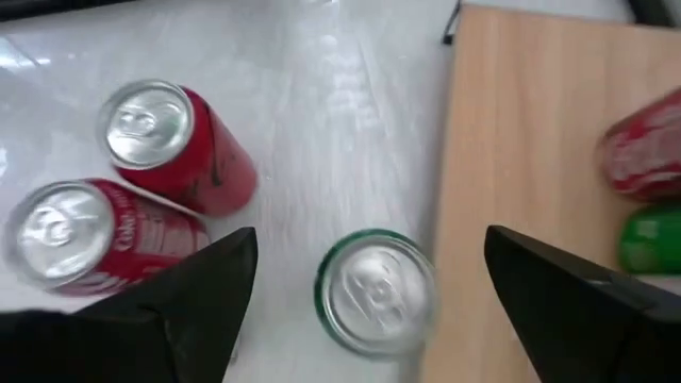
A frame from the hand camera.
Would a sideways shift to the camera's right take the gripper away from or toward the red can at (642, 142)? toward
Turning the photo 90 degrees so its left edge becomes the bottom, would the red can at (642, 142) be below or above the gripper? above
